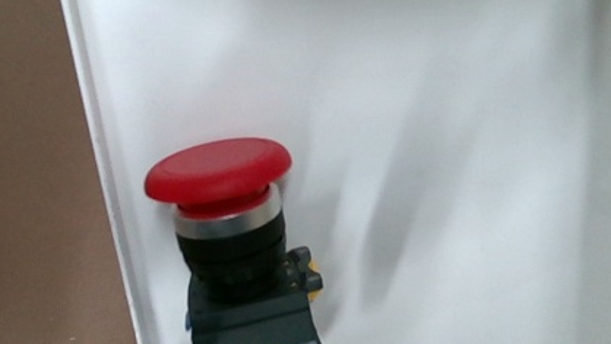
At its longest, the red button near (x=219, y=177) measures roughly 4 cm.
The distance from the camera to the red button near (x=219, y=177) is 14 cm.
